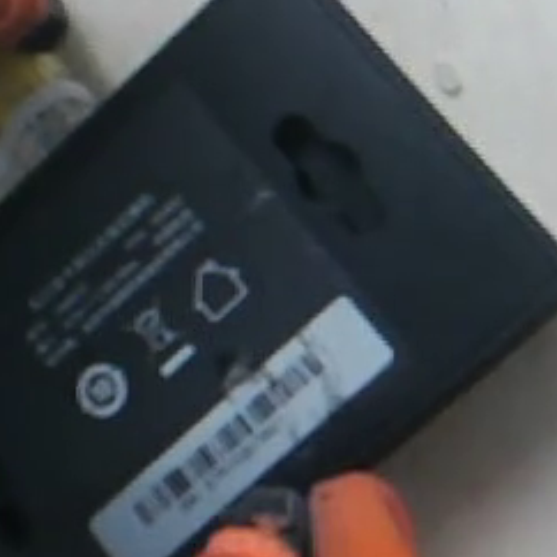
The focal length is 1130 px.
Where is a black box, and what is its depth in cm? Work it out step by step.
Position in the image: (265, 265)
Edges: (24, 182), (289, 485)
Size in pixels = sqrt((289 - 24)**2 + (485 - 182)**2) = 403 px
True size ~ 4.6 cm
Distance = focal length * true size / size in pixels = 1130 * 4.6 / 403 = 12.9 cm
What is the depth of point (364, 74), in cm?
11.9
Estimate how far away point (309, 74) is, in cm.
12.0
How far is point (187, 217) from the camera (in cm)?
12.3
